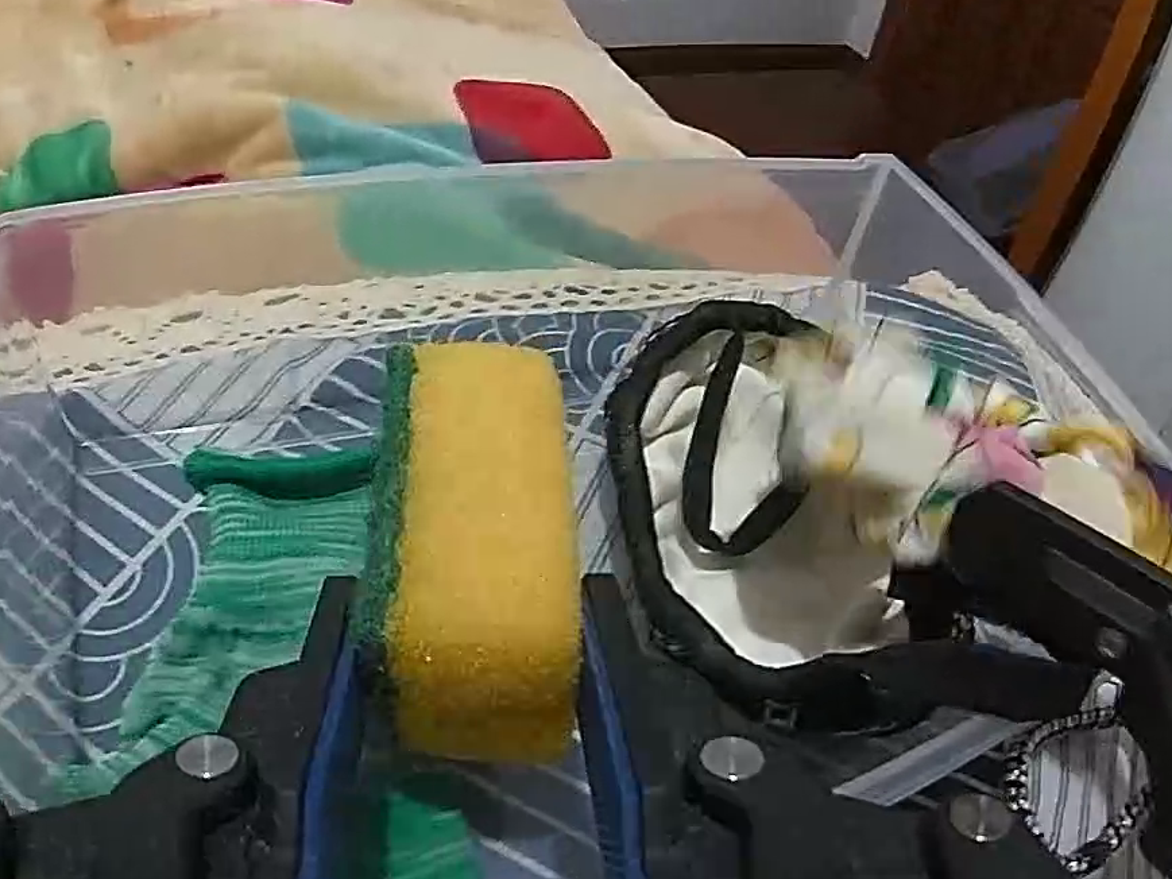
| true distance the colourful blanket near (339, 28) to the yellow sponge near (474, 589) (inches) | 20.3 |
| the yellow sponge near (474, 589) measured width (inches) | 1.1 |
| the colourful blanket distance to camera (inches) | 20.8 |
